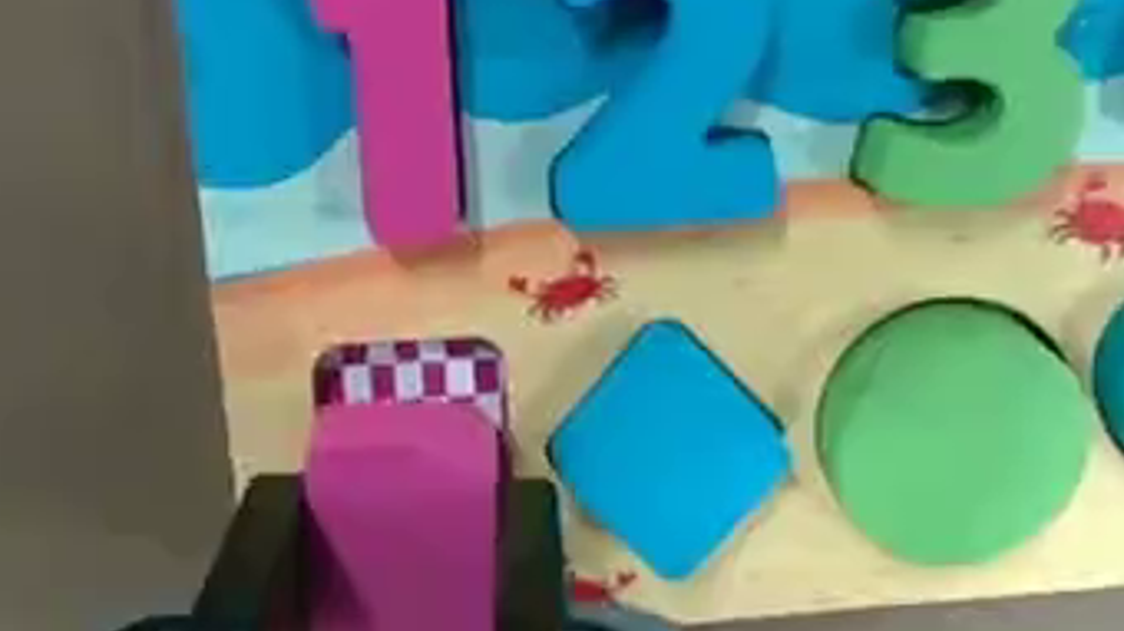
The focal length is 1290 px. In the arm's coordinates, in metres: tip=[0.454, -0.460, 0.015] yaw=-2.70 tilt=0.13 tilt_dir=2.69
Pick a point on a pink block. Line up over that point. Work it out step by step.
Pink block: at (408, 477)
Going straight down, the gripper lands at: (407, 546)
Gap right in the image ≈ 0.001 m
Gap up in the image ≈ 0.013 m
Image right, in the arm's axes = (cos(yaw), sin(yaw)) = (cos(-2.70), sin(-2.70)) = (-0.904, -0.427)
Image up, in the arm's axes = (-sin(yaw), cos(yaw)) = (0.427, -0.904)
Move = gap right × image right + gap up × image up = 0.001 × (-0.904, -0.427) + 0.013 × (0.427, -0.904) = (0.005, -0.012) m
Goal = tip + move = (0.454, -0.460) + (0.005, -0.012) = (0.459, -0.472) m
Length of the move = √(0.005² + (-0.012)²) = 0.013 m
Lined up before the move (within 0.02 m)? 0.013 < 0.02, so yes
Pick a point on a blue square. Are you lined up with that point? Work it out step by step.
Blue square: at (672, 450)
Going straight down, the gripper lands at: (407, 546)
Gap right in the image ≈ 0.034 m
Gap up in the image ≈ 0.007 m
Image right, in the arm's axes = (cos(yaw), sin(yaw)) = (cos(-2.70), sin(-2.70)) = (-0.904, -0.427)
Image up, in the arm's axes = (-sin(yaw), cos(yaw)) = (0.427, -0.904)
Move = gap right × image right + gap up × image up = 0.034 × (-0.904, -0.427) + 0.007 × (0.427, -0.904) = (-0.028, -0.021) m
Goal = tip + move = (0.454, -0.460) + (-0.028, -0.021) = (0.426, -0.481) m
Length of the move = √((-0.028)² + (-0.021)²) = 0.035 m
Lined up (within 0.02 m)? 0.035 ≥ 0.02, so no
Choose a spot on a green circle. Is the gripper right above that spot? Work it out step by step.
Green circle: at (950, 417)
Going straight down, the gripper lands at: (407, 546)
Gap right in the image ≈ 0.071 m
Gap up in the image ≈ 0.010 m
Image right, in the arm's axes = (cos(yaw), sin(yaw)) = (cos(-2.70), sin(-2.70)) = (-0.904, -0.427)
Image up, in the arm's axes = (-sin(yaw), cos(yaw)) = (0.427, -0.904)
Move = gap right × image right + gap up × image up = 0.071 × (-0.904, -0.427) + 0.010 × (0.427, -0.904) = (-0.060, -0.039) m
Goal = tip + move = (0.454, -0.460) + (-0.060, -0.039) = (0.394, -0.499) m
Length of the move = √((-0.060)² + (-0.039)²) = 0.072 m
Lined up (within 0.02 m)? 0.072 ≥ 0.02, so no
